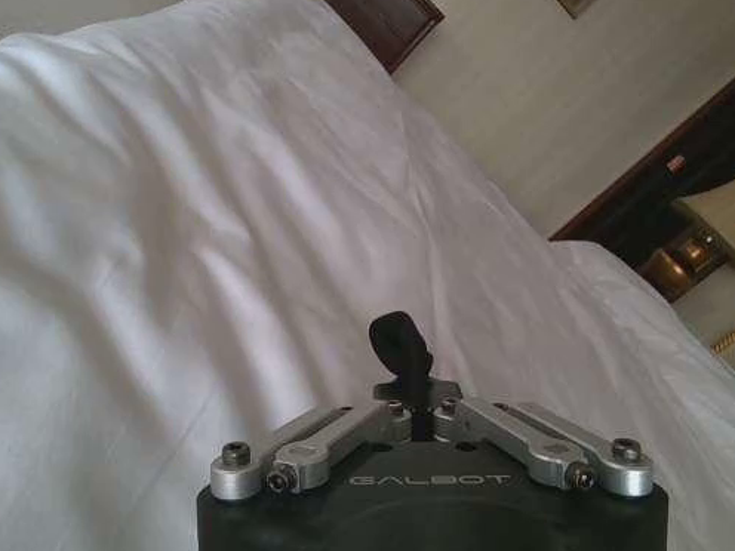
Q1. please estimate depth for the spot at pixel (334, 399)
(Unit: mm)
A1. Depth: 252 millimeters.

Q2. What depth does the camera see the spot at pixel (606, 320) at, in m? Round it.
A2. Somewhere near 1.04 meters.

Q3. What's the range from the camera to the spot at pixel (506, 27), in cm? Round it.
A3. It's 321 centimeters away.

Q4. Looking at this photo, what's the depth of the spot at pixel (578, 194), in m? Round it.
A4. The depth is 3.69 meters.

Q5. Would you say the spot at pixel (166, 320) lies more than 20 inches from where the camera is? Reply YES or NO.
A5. NO

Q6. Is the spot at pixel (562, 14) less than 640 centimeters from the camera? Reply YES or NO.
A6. YES

